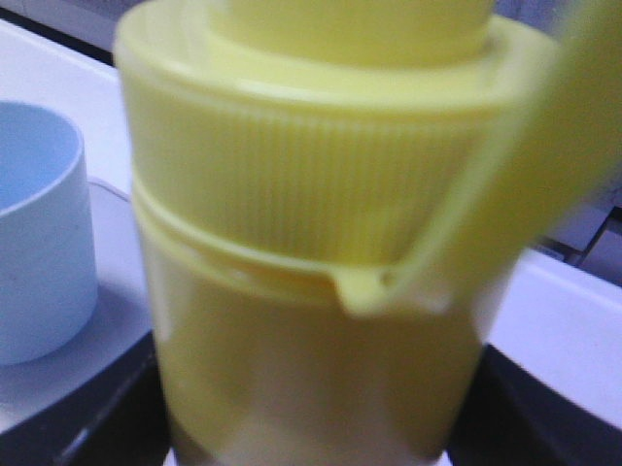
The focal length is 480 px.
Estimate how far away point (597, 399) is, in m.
0.25
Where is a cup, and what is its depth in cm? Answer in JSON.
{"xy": [39, 244], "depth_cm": 15.3}
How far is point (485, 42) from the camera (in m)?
0.07
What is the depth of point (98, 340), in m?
0.20
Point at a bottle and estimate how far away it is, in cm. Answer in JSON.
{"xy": [311, 244], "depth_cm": 5.7}
